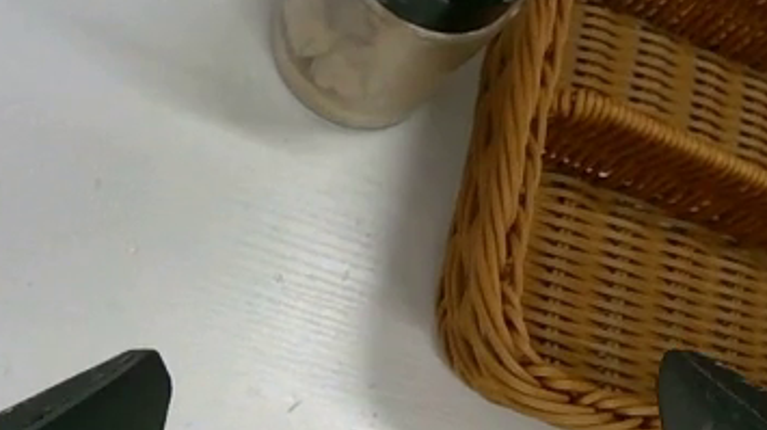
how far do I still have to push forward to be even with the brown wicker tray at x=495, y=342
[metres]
0.065 m.
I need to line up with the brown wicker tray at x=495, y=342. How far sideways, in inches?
Right by 0.9 in.
